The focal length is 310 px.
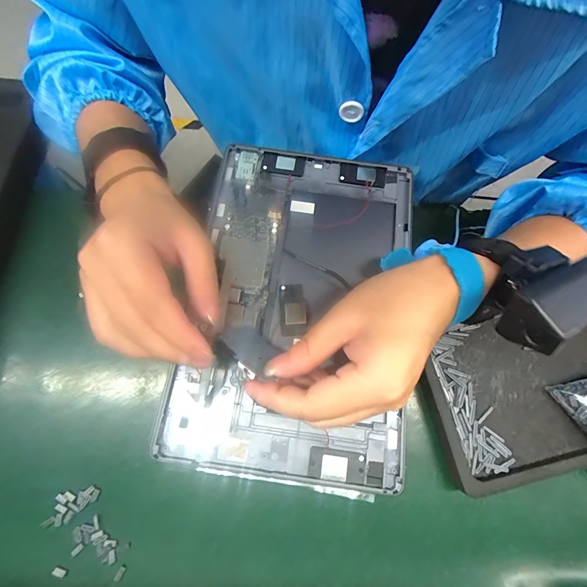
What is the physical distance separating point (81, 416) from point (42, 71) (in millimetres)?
292

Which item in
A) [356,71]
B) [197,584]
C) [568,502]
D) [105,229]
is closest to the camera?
[105,229]

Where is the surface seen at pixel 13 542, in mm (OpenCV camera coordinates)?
(-224, 199, 246)

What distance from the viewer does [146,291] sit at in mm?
160

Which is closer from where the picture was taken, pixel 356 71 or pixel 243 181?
pixel 356 71

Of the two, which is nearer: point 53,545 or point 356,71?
point 356,71

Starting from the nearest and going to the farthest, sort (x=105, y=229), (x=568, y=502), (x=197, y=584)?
(x=105, y=229), (x=197, y=584), (x=568, y=502)

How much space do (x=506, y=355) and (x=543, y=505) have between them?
0.129 m

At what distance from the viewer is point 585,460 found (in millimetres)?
259

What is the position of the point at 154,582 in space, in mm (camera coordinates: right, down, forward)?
(-109, 226, 240)

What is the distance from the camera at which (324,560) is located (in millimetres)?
249

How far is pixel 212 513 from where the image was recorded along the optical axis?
0.843 ft

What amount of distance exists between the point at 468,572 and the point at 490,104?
35.5cm

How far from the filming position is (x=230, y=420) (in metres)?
0.213

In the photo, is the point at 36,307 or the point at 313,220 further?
the point at 36,307

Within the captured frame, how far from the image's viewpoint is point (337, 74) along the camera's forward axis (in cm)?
22.3

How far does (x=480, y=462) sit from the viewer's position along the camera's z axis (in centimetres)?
26.2

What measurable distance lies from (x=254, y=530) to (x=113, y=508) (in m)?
0.120

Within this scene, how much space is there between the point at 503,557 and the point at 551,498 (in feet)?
0.226

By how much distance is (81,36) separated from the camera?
9.70 inches

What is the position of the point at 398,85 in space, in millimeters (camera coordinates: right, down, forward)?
(72, -143, 212)

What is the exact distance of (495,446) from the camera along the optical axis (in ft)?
0.872

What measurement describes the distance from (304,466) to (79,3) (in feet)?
1.224
